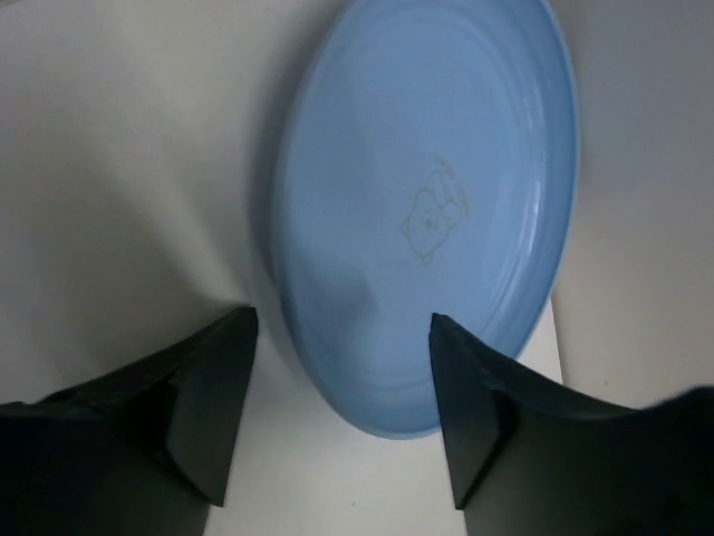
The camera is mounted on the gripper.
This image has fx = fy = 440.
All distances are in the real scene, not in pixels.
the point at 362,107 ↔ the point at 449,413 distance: 10.7cm
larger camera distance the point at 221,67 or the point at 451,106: the point at 451,106
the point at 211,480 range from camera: 10.7cm
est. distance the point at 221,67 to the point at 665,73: 20.3cm
